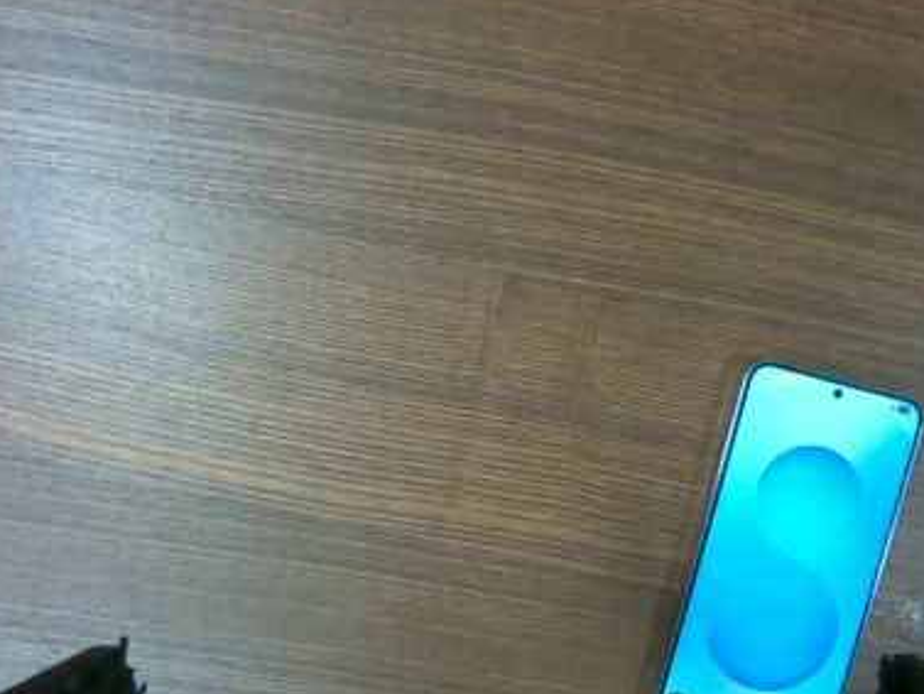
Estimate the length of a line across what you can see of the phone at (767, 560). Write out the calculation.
Real size ≈ 6.9 cm
Endpoints: (701, 542), (874, 589)
Apparent size = sqrt((874 - 701)^2 + (589 - 542)^2) = 179 px
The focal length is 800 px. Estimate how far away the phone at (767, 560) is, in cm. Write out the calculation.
Depth = focal length * real size / apparent size = 800 * 6.9 / 179 = 30.8 cm
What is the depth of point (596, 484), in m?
0.302
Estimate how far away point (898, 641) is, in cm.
31.2
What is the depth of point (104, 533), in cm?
29.3
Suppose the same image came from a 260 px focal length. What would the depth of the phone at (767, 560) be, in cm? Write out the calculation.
Depth = focal length * real size / apparent size = 260 * 6.9 / 179 = 10.0 cm
